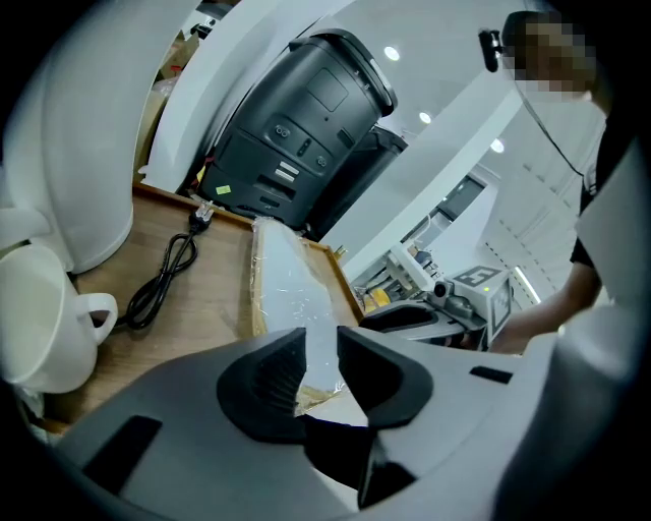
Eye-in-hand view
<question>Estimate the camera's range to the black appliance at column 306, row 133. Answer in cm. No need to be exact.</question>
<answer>Close to 51 cm.</answer>
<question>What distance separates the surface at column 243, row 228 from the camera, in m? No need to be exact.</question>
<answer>Roughly 0.25 m from the viewpoint.</answer>
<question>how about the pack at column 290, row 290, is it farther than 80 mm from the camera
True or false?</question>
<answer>true</answer>
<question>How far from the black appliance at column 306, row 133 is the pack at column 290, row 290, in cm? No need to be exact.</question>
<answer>63 cm or so.</answer>
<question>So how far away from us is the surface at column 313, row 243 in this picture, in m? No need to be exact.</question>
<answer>It's roughly 0.37 m from the lens.</answer>
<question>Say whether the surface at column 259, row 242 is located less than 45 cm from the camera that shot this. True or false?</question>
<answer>true</answer>
